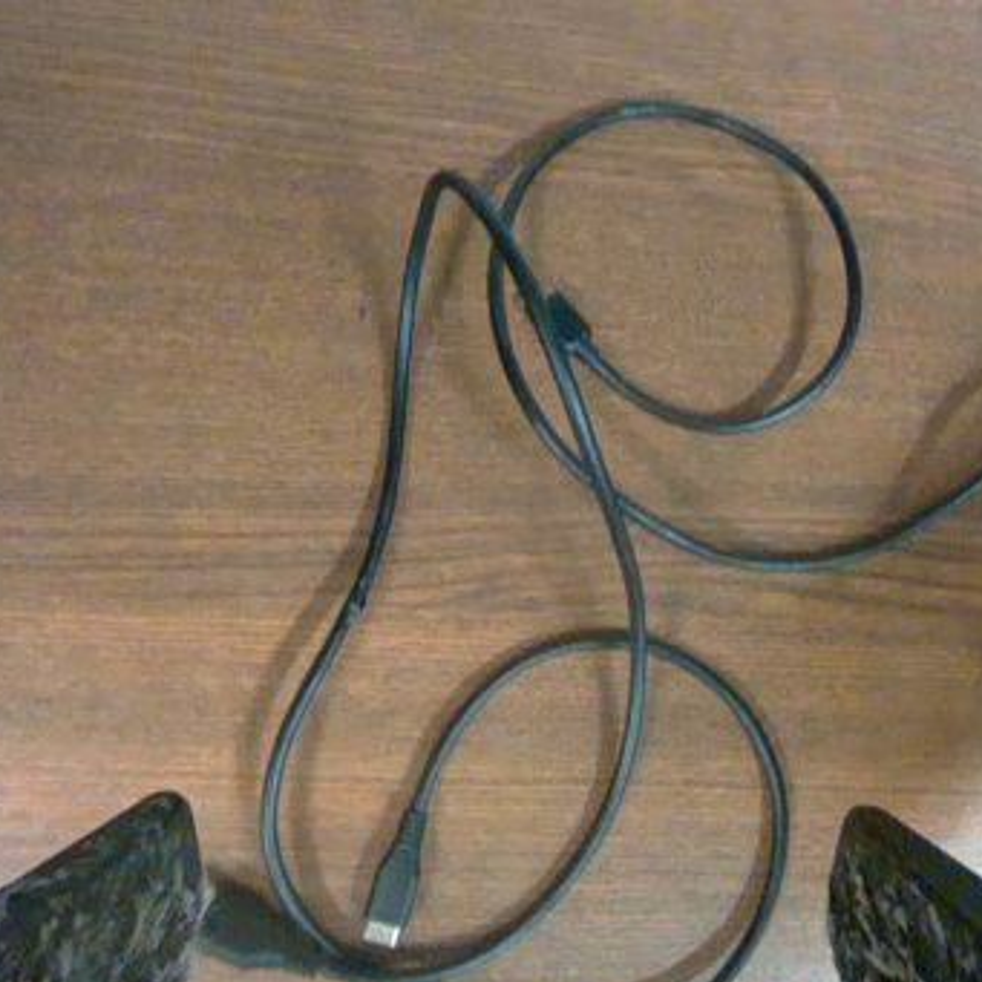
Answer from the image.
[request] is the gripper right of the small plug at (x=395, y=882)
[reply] yep
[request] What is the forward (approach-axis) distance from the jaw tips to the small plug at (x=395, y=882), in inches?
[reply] Around 6.5 inches forward.
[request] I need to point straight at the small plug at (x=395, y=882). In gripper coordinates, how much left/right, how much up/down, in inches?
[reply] Move the gripper 1.9 inches left and 7.2 inches down.
